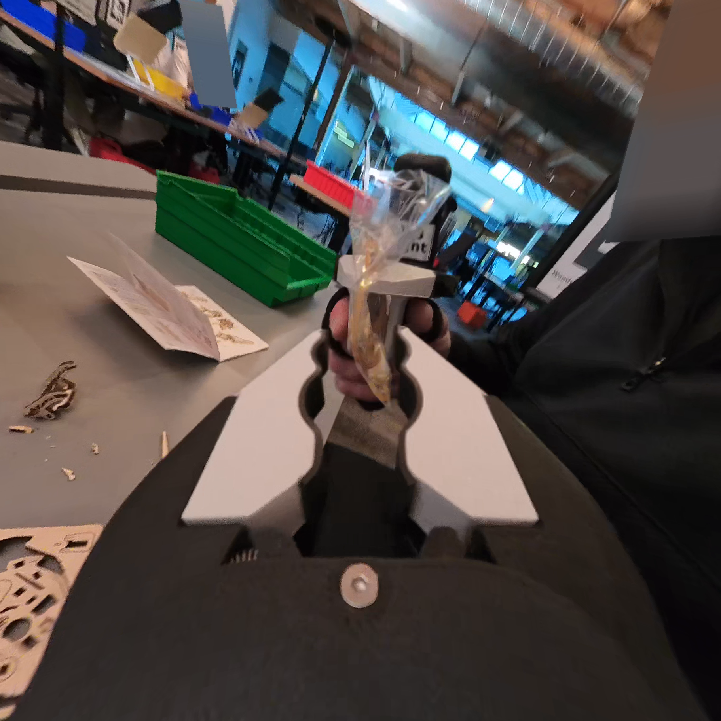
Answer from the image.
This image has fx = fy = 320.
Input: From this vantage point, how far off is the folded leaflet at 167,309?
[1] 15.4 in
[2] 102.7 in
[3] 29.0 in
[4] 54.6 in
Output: [1]
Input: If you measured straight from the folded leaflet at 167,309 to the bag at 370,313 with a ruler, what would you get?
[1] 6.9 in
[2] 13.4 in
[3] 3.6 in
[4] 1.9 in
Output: [2]
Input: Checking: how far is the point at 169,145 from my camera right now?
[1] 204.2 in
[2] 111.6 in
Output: [2]
